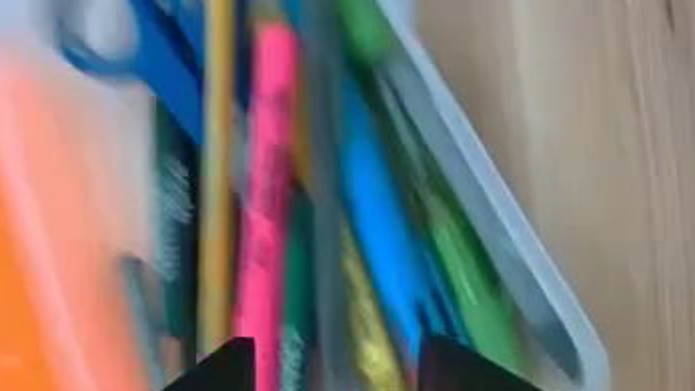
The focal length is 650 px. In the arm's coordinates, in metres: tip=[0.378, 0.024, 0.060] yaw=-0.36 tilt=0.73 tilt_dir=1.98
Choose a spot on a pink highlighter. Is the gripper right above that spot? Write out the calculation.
Pink highlighter: pixel (265, 219)
Spot straight below the gripper: (458, 362)
Error right in the picture ~ -0.043 m
Error up in the picture ~ 0.038 m
Picture right, in the arm's axes = (cos(yaw), sin(yaw)) = (cos(-0.36), sin(-0.36)) = (0.936, -0.352)
Picture up, in the arm's axes = (-sin(yaw), cos(yaw)) = (0.352, 0.936)
Move = error right * picture right + error up * picture up = -0.043 * (0.936, -0.352) + 0.038 * (0.352, 0.936) = (-0.027, 0.051) m
Target = tip + move = (0.378, 0.024) + (-0.027, 0.051) = (0.351, 0.075) m
Distance to move = sqrt((-0.027)**2 + 0.051**2) = 0.058 m
Lined up (within 0.02 m)? 0.058 >= 0.02, so no
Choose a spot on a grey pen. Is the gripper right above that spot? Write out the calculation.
Grey pen: pixel (323, 57)
Spot straight below the gripper: (458, 362)
Error right in the picture ~ -0.024 m
Error up in the picture ~ 0.079 m
Picture right, in the arm's axes = (cos(yaw), sin(yaw)) = (cos(-0.36), sin(-0.36)) = (0.936, -0.352)
Picture up, in the arm's axes = (-sin(yaw), cos(yaw)) = (0.352, 0.936)
Move = error right * picture right + error up * picture up = -0.024 * (0.936, -0.352) + 0.079 * (0.352, 0.936) = (0.005, 0.082) m
Target = tip + move = (0.378, 0.024) + (0.005, 0.082) = (0.383, 0.106) m
Distance to move = sqrt(0.005**2 + 0.082**2) = 0.082 m
Lined up (within 0.02 m)? 0.082 >= 0.02, so no
